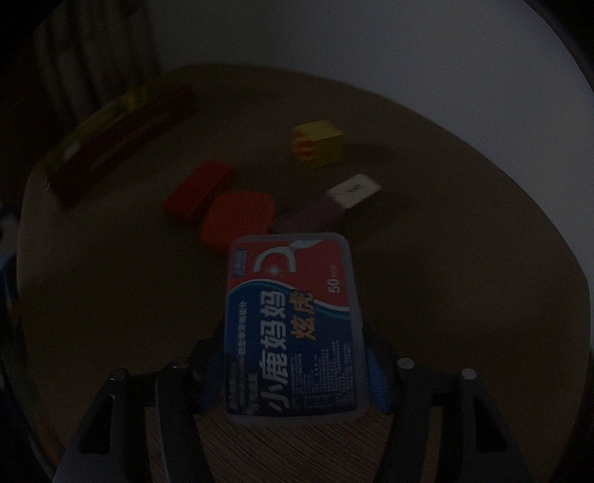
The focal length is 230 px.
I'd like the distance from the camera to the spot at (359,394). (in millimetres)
75
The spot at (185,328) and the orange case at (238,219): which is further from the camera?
orange case at (238,219)
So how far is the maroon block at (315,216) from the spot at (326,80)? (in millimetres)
361
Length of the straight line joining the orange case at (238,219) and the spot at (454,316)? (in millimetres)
171
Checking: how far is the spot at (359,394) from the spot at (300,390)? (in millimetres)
23
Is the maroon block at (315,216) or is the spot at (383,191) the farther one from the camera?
spot at (383,191)
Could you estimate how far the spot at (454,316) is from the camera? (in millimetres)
134
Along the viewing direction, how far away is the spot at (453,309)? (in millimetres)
137
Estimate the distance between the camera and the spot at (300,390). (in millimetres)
76
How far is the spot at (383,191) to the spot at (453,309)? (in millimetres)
117
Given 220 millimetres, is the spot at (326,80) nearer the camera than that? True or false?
false
